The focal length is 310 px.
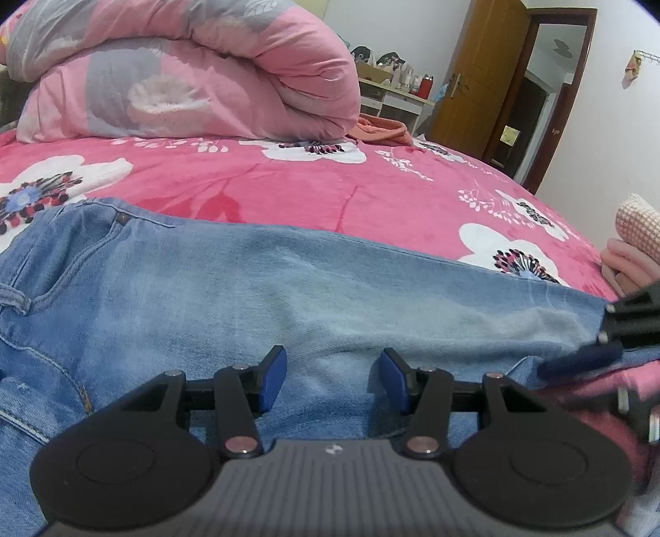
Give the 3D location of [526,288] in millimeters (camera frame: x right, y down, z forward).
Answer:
(212, 8, 286)

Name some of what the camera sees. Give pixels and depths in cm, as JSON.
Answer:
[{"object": "pink floral bed", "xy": [371, 194], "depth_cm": 38.0}]

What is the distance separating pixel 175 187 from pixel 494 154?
3.144 meters

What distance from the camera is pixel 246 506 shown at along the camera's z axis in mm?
41

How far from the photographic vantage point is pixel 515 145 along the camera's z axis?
8.568 ft

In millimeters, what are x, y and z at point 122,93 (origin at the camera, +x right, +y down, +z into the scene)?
(-324, -290, 325)

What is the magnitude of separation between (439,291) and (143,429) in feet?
0.743

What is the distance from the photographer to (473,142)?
217.3 cm

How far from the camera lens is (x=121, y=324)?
0.126 m

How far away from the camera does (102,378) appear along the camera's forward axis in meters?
0.101

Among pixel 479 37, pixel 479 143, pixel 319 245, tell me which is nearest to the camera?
pixel 319 245

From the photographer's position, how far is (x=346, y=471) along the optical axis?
5.2 centimetres

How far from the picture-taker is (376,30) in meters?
1.673

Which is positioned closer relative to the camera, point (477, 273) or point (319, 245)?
point (319, 245)

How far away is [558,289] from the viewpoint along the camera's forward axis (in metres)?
0.312

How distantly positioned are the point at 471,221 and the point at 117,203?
1.410 feet

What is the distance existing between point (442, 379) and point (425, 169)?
1.918ft

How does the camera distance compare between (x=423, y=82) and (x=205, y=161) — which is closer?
(x=205, y=161)
